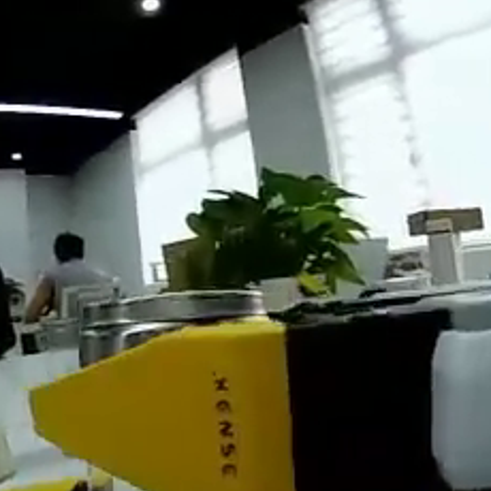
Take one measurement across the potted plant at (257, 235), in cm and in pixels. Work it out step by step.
Actual size ≈ 34.0 cm
Opposite edges: (192, 227), (344, 246)
Size in the image = √((344 - 192)² + (246 - 227)²) = 153 px
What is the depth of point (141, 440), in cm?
6.1
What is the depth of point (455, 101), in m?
1.899
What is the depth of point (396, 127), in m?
2.211
